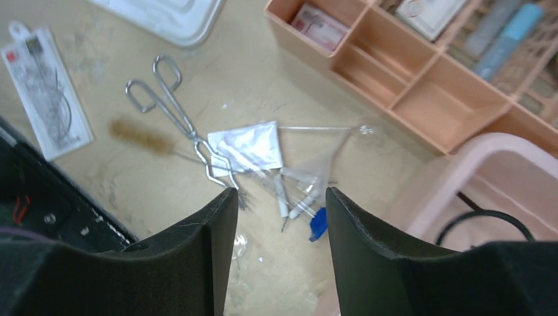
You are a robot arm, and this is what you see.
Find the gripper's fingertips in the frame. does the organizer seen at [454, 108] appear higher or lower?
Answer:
In the frame, the organizer seen at [454, 108] appears higher than the gripper's fingertips.
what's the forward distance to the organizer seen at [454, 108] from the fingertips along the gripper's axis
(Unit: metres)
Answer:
Along where the gripper points, the separation between its tips and the organizer seen at [454, 108] is 0.168m.
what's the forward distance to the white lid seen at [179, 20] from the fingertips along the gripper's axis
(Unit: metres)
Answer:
Along where the gripper points, the separation between its tips and the white lid seen at [179, 20] is 0.293m.
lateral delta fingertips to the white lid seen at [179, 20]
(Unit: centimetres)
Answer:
Taken left-right from the claw, the white lid seen at [179, 20] is located 13.5cm left.
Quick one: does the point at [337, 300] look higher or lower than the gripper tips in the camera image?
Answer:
The point at [337, 300] is lower in the camera image.
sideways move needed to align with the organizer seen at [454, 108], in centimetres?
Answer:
In the left-right direction, the organizer seen at [454, 108] is displaced from the claw by 19.5cm right.
